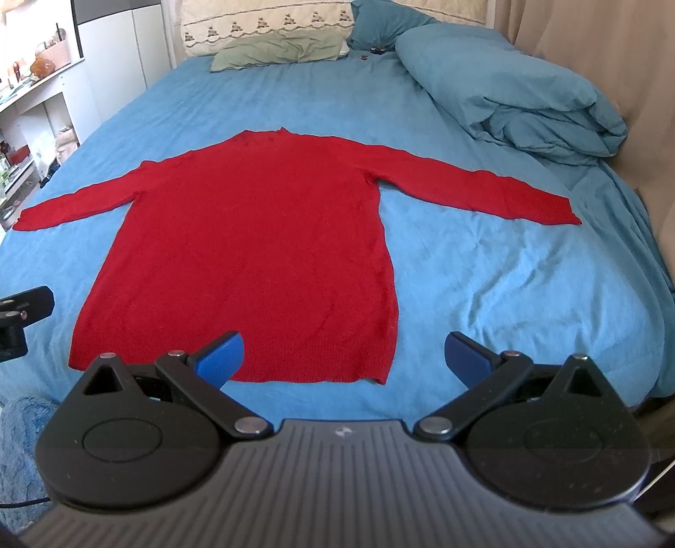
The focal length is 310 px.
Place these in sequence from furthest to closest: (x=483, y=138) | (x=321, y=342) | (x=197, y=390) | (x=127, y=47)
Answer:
(x=127, y=47), (x=483, y=138), (x=321, y=342), (x=197, y=390)

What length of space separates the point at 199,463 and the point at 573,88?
3.001 feet

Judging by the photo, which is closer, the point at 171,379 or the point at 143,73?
the point at 171,379

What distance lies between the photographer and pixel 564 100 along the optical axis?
552 mm

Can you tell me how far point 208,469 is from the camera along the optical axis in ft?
0.145

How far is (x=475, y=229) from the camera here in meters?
0.471

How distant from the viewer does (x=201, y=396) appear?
68 mm

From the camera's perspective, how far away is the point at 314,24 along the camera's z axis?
1.339m

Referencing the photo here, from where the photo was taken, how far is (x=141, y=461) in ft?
0.135

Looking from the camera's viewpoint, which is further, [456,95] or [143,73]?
[143,73]

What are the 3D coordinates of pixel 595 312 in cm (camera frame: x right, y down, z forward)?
(36.6, 6.2, 34.5)

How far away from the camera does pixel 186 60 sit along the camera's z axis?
4.601 feet

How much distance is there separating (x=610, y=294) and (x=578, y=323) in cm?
11.5

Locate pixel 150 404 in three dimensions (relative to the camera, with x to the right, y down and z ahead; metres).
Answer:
(-0.045, 0.031, 0.058)

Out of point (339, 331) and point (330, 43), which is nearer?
point (339, 331)

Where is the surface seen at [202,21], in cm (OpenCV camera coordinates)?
(-82.6, -144.8, 125.8)

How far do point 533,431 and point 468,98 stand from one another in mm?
793

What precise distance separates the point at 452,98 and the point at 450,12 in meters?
1.224

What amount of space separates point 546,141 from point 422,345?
2.126 ft

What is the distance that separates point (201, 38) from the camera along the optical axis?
4.345 feet

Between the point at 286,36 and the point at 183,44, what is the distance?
2.152 feet

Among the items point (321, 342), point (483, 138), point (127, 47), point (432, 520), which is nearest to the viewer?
point (432, 520)

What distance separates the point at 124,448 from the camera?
0.141ft
